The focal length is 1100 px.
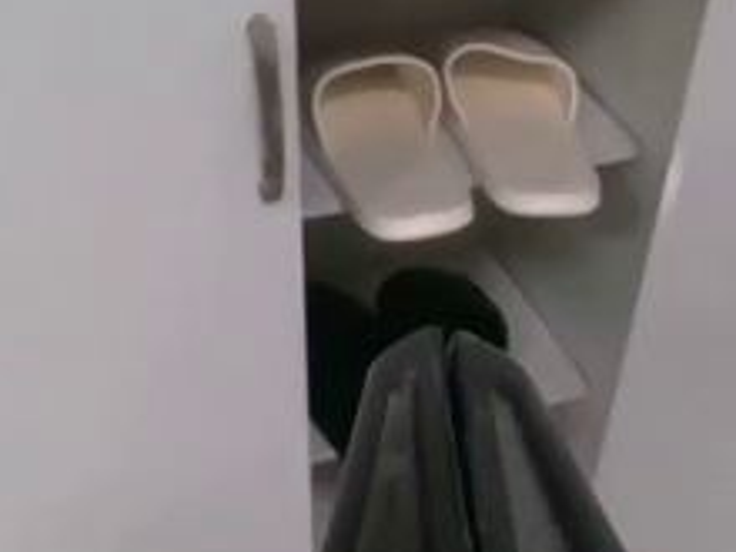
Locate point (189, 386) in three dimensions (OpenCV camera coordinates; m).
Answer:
(-0.094, 0.058, 0.567)

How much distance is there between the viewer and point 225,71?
48.2 centimetres

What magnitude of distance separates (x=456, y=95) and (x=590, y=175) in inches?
3.64

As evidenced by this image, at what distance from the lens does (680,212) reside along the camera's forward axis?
24.96 inches

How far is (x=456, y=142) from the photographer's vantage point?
62.1 centimetres

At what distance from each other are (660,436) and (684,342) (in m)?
0.08

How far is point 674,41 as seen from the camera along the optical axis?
0.60 metres

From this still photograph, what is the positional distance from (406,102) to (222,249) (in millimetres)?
162

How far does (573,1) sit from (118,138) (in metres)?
0.34

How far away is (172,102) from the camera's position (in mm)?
480

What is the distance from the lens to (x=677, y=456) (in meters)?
0.71

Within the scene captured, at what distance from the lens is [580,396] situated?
765 millimetres

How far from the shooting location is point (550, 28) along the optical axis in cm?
73.4

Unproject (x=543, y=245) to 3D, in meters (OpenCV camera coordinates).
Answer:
(0.126, -0.020, 0.798)

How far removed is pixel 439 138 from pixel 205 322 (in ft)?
0.55

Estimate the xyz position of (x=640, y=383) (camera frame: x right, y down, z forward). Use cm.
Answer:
(17.5, 7.0, 70.4)

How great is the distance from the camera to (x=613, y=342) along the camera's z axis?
2.346 feet

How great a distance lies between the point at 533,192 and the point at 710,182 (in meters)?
0.11
